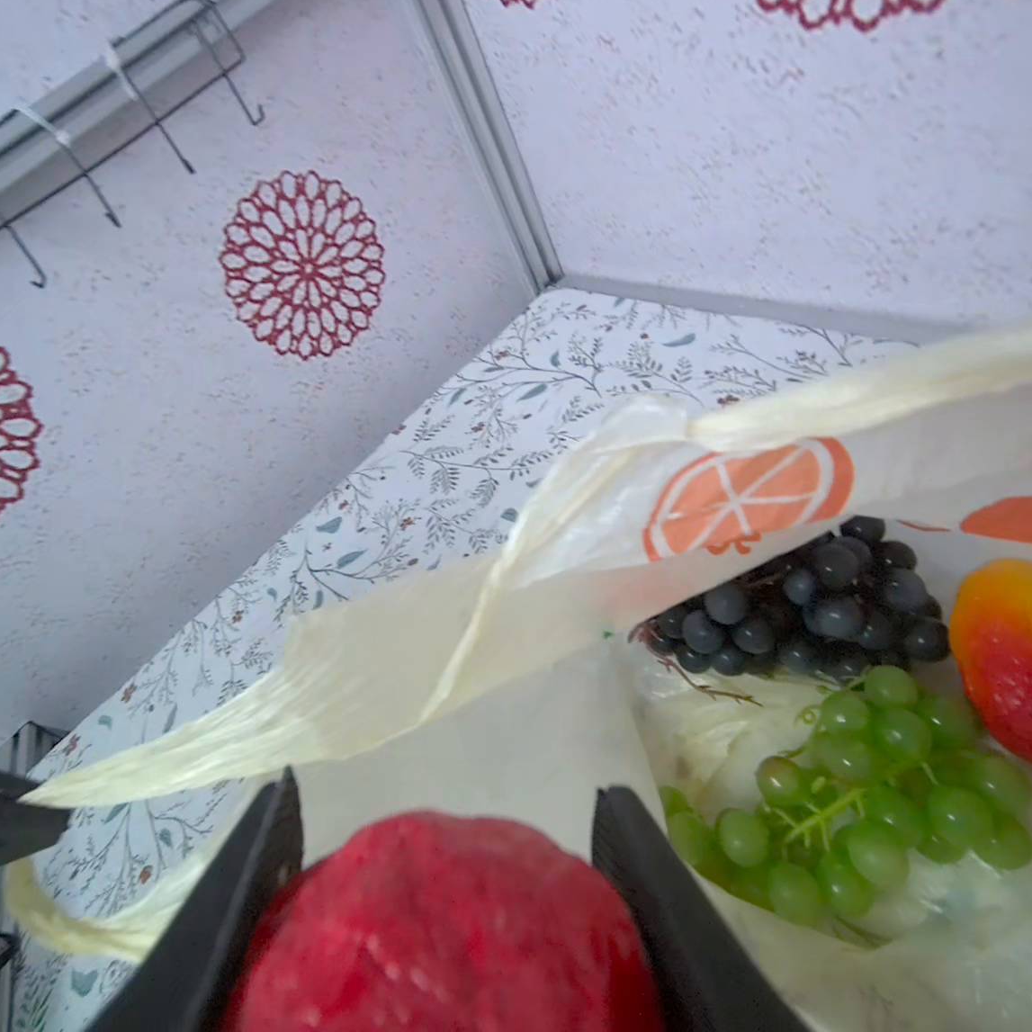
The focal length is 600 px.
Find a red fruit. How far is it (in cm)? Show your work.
Position in the image: (453, 925)
Endpoints: (262, 922), (632, 922)
Size in the image = 632 − 262 = 370 px
Real size ≈ 4.1 cm
Depth = focal length × real size ÷ size in the image = 600 × 4.1 ÷ 370 = 6.6 cm
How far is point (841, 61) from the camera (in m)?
0.375
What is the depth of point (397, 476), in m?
0.594
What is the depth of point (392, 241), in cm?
65.5
